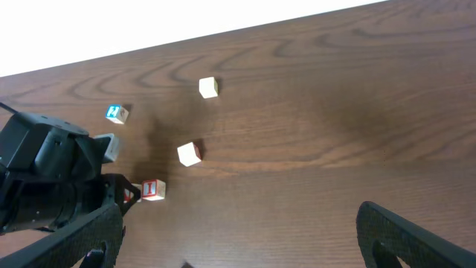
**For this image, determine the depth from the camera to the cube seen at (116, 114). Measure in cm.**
50.9cm

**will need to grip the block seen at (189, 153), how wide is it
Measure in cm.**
3.6cm

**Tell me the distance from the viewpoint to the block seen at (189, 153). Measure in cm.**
43.2cm

